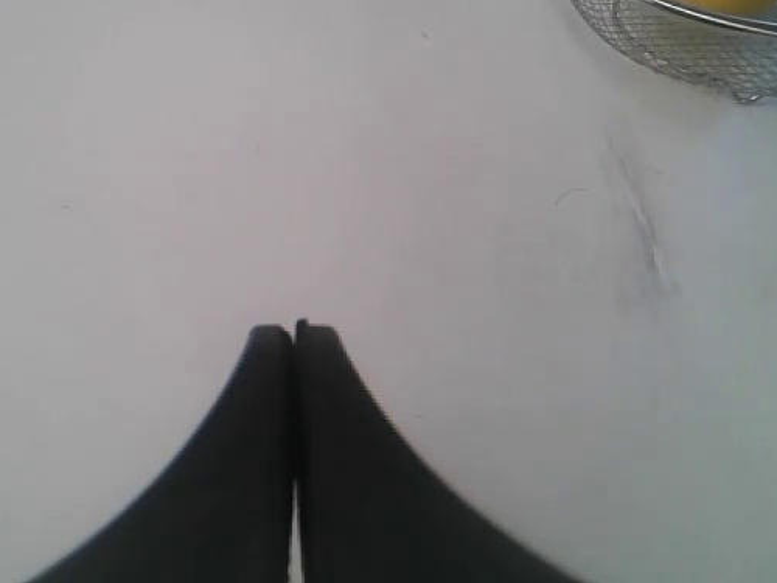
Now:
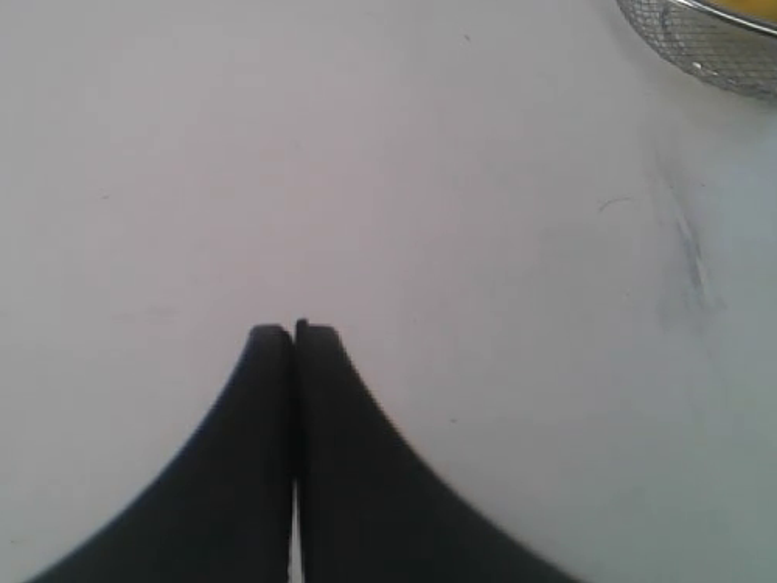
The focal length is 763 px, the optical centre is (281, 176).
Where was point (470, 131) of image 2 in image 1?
[429, 128]
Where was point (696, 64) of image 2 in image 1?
[648, 54]
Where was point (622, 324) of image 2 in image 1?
[582, 313]
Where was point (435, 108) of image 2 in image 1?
[395, 106]
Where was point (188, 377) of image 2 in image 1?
[154, 386]
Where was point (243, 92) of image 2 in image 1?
[203, 96]
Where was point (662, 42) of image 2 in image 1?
[613, 34]
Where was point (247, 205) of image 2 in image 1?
[210, 210]
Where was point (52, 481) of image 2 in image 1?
[17, 498]
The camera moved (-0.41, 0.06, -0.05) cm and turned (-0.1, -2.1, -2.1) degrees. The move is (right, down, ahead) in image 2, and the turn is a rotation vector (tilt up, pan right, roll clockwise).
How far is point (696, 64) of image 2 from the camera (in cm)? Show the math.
In image 1: (648, 54)
Lens distortion: small
Corrected for the turn = (648, 54) rotated by (0.1, 2.1, 2.1) degrees = (688, 65)
Parallax in x = 688 − 696 = -8 px, too small to triangulate
Depth by eye ≈ 36.6 cm
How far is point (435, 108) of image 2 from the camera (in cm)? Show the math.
In image 1: (395, 106)
Lens distortion: small
Corrected for the turn = (395, 106) rotated by (0.1, 2.1, 2.1) degrees = (426, 109)
Parallax in x = 426 − 435 = -9 px, too small to triangulate
Depth by eye ≈ 36.3 cm
